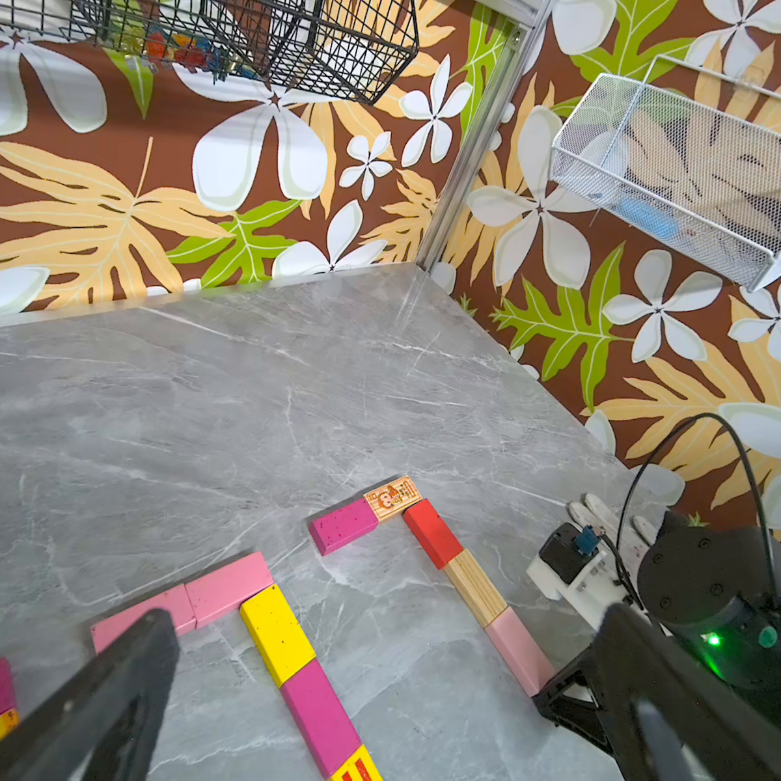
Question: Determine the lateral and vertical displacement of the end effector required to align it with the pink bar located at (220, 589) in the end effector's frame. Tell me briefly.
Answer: Move 0.125 metres left and 0.193 metres down.

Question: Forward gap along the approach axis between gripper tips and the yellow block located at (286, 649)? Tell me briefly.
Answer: The yellow block located at (286, 649) is 0.143 metres ahead.

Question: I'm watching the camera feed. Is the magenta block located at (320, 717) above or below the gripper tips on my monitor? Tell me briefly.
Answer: The magenta block located at (320, 717) appears below the gripper tips in the picture.

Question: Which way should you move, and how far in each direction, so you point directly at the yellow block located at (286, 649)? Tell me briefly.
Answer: Adjust 0.073 metres left and 0.219 metres down.

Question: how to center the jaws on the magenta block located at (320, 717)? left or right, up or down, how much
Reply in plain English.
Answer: 0.045 metres left and 0.240 metres down to line up with the magenta block located at (320, 717).

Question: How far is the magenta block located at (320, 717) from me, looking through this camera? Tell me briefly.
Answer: Approximately 0.303 metres.

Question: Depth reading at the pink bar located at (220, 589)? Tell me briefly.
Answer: I'd say 0.334 metres.

